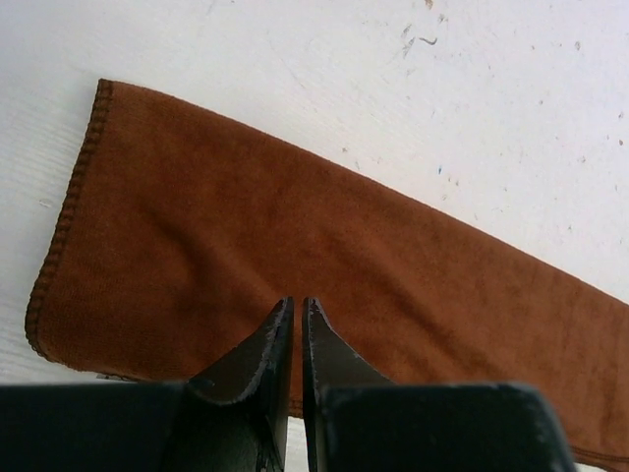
### Please tell me the depth of the surface at 10,206 as seen from the camera.
[A] 3.5in [B] 6.2in [C] 2.0in
B

### Depth of the surface at 596,319 from the viewer?
[A] 61.9in [B] 13.4in [C] 6.2in [D] 28.8in
B

### For this image, determine the depth of the surface at 156,238.
[A] 4.0in [B] 7.1in [C] 2.3in [D] 12.5in
B

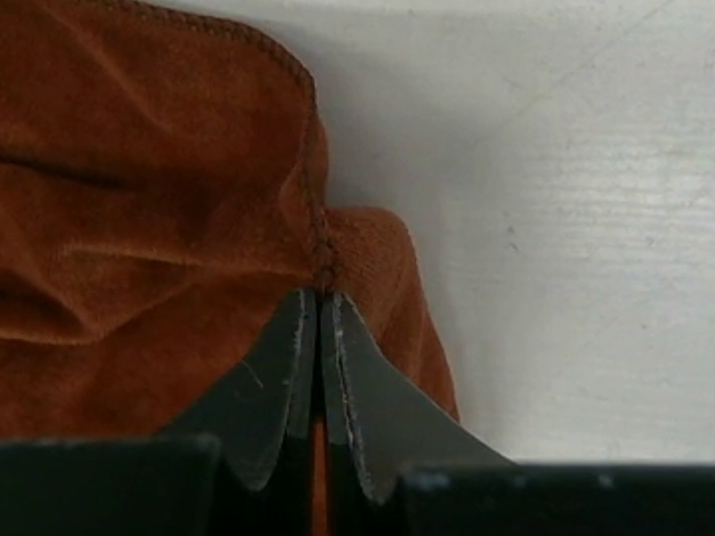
### Please tell me the depth of the surface at 130,411 as seen from the camera.
[A] 6.4in [B] 4.0in [C] 10.4in [D] 16.8in
C

### Depth of the surface at 421,275 from the viewer?
[A] 9.1in [B] 34.0in [C] 21.9in [D] 14.1in
A

### For this image, determine the depth of the surface at 431,152.
[A] 8.8in [B] 5.1in
A

